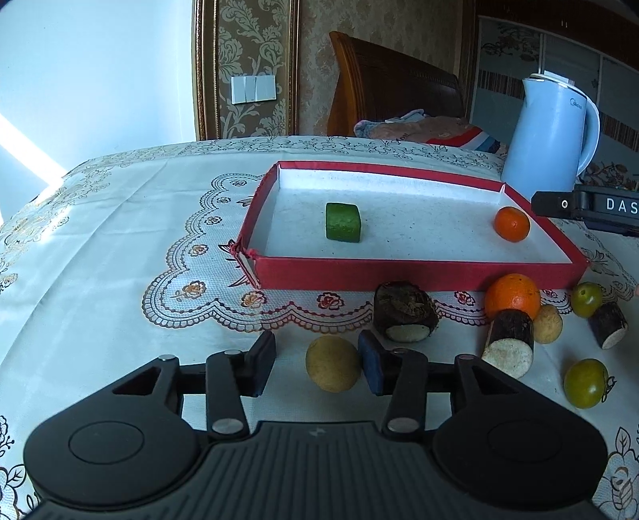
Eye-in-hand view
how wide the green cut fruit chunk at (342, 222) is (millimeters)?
I'd say 29 mm.
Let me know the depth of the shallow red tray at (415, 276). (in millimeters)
It's roughly 200 mm from the lens.
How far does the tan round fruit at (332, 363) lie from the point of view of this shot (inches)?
I'd estimate 5.1 in.
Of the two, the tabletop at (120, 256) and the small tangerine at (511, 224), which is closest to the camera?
The tabletop is closest.
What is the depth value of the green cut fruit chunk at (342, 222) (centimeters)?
Somewhere near 24.5 cm.
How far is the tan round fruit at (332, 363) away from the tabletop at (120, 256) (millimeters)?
I get 220 mm.
